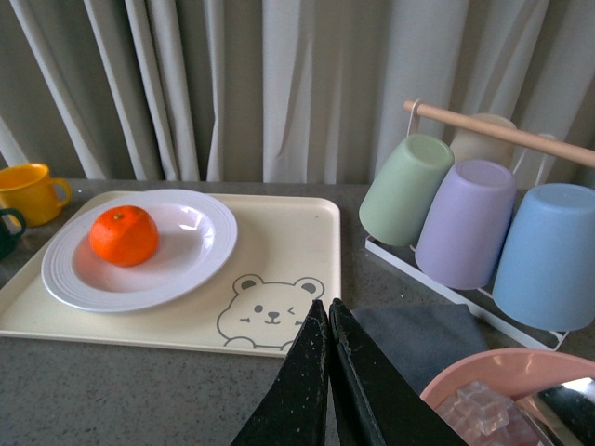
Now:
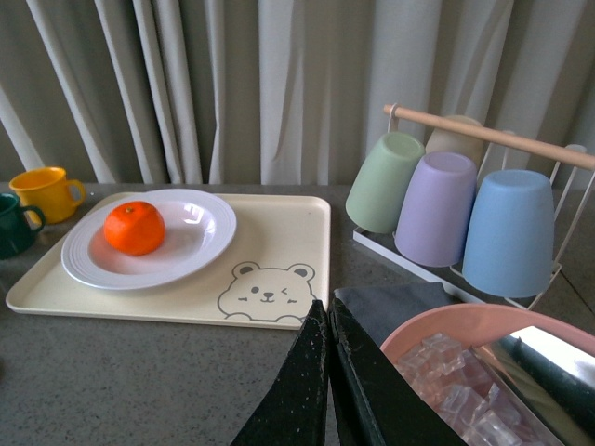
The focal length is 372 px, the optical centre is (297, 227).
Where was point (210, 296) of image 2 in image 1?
[208, 316]
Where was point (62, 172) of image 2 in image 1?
[45, 169]
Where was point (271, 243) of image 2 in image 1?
[275, 253]
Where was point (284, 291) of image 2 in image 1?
[290, 310]
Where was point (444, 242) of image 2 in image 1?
[475, 263]
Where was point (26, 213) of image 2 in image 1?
[4, 216]
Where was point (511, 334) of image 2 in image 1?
[561, 385]
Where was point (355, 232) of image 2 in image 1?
[368, 241]
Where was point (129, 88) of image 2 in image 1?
[118, 77]
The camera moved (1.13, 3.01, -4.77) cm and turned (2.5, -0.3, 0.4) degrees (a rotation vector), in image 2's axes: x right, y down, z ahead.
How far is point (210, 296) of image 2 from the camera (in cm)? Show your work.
In image 1: (208, 316)
Lens distortion: small
Corrected for the turn = (208, 316) rotated by (-2.5, 0.3, -0.4) degrees = (210, 334)
Parallax in y = 334 - 296 = 38 px
Pixels from centre = 334 - 227 = 107 px
Depth = (focal length · move down - pixels from centre · move ahead) / parallax = (372 · 3.01 - 107 · (-4.77)) / 38 = (1119.72 - (-510.39)) / 38 = 1630.11 / 38 = 42.9 cm
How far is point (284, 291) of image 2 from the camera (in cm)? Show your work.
In image 1: (290, 310)
Lens distortion: small
Corrected for the turn = (290, 310) rotated by (-2.5, 0.3, -0.4) degrees = (293, 327)
Parallax in y = 327 - 291 = 36 px
Pixels from centre = 327 - 227 = 100 px
Depth = (focal length · move down - pixels from centre · move ahead) / parallax = (372 · 3.01 - 100 · (-4.77)) / 36 = (1119.72 - (-477)) / 36 = 1596.72 / 36 = 44.4 cm
